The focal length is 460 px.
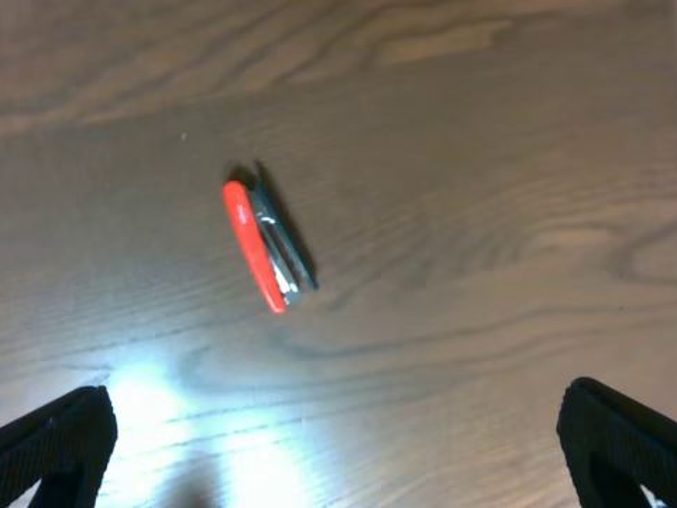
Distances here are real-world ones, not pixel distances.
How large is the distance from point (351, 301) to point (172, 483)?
0.671ft

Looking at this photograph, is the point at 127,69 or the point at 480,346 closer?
the point at 127,69

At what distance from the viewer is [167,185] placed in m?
0.334

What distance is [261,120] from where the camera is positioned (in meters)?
0.340

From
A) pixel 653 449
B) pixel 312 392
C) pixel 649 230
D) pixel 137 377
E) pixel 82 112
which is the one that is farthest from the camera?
pixel 649 230

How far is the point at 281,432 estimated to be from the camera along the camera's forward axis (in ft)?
1.230

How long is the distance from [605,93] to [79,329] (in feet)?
1.529

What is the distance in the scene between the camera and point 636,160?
40.4cm

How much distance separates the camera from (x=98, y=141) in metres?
0.321

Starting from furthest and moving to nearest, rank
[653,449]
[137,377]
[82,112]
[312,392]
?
[312,392] > [137,377] > [82,112] > [653,449]

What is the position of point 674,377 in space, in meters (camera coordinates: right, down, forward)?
(0.324, 0.119, 0.442)

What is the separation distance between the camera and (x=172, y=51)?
322mm

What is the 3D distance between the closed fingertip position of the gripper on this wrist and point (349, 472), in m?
0.333

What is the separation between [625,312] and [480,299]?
0.481ft

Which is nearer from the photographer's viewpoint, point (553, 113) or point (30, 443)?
point (30, 443)

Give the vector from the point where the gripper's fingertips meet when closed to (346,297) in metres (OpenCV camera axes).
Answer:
(0.008, 0.000, 0.275)

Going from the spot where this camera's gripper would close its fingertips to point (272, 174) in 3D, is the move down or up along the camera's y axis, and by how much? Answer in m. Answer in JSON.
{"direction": "up", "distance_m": 0.095}

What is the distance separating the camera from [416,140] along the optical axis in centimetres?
36.5

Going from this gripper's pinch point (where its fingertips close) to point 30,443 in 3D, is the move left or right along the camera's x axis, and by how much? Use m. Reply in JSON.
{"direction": "left", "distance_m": 0.047}

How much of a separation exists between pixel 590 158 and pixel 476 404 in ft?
0.773

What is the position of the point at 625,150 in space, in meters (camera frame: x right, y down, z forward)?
(0.251, -0.091, 0.401)

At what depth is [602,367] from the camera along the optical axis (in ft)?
1.396

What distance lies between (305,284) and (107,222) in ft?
0.501

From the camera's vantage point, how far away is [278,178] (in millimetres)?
348

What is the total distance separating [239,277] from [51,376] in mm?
156

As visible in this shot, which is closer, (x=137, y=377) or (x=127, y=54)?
(x=127, y=54)

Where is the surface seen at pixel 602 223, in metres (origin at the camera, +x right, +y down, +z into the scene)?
(0.234, -0.027, 0.406)
